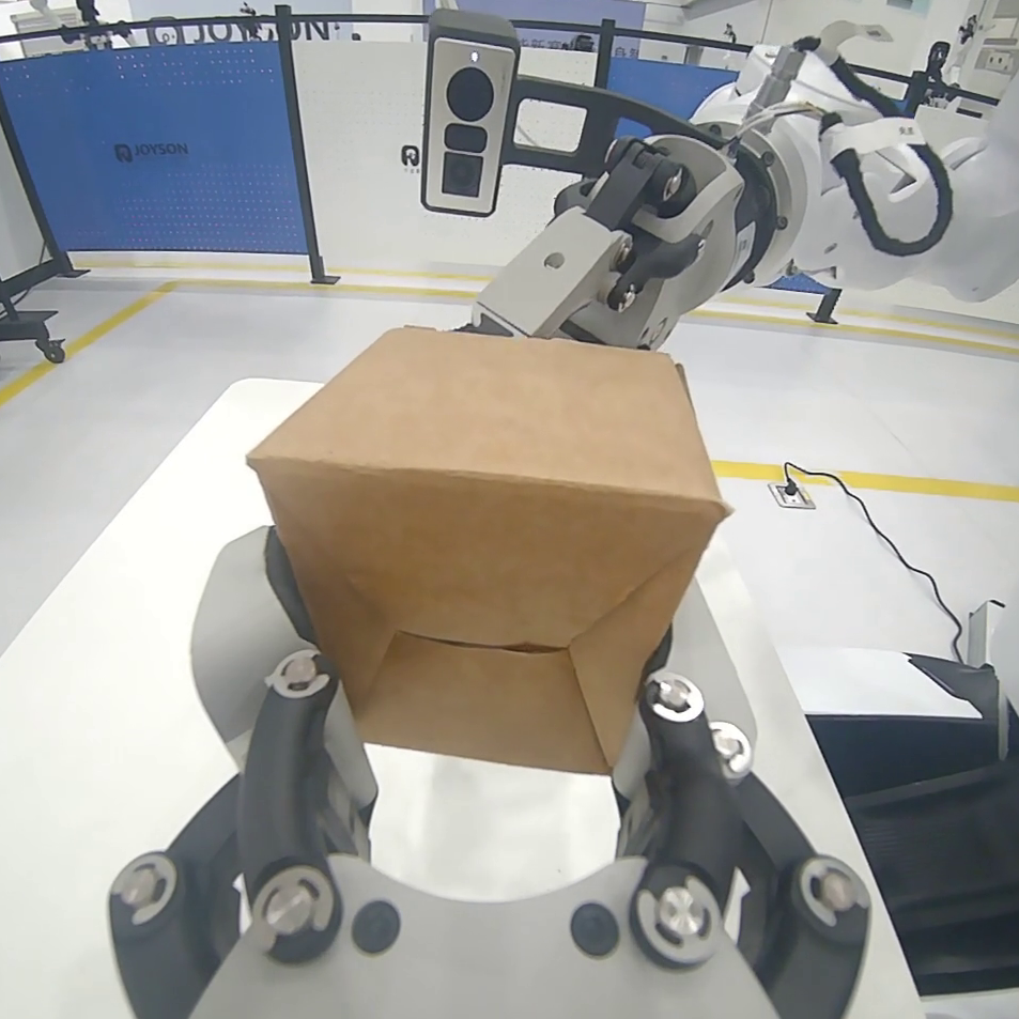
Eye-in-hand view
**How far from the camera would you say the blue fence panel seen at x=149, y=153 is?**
8.0 feet

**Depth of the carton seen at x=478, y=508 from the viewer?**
0.3 feet

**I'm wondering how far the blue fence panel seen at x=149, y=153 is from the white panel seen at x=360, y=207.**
3.6 feet

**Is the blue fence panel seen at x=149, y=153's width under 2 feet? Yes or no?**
No

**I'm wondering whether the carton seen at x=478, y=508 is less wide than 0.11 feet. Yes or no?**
No

